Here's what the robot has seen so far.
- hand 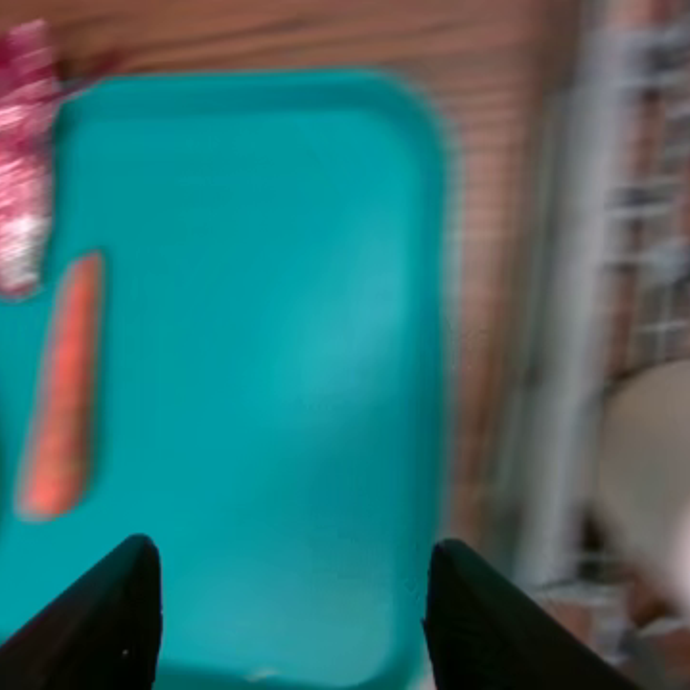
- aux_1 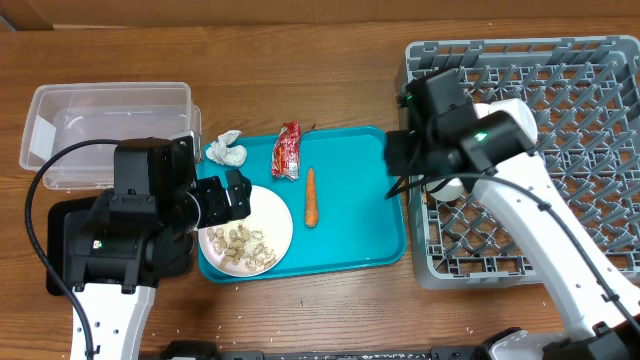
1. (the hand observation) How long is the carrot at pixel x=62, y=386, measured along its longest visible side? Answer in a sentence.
I'd put the carrot at pixel x=62, y=386 at 5.2 inches.
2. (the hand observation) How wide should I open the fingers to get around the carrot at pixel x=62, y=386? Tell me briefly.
1.0 inches
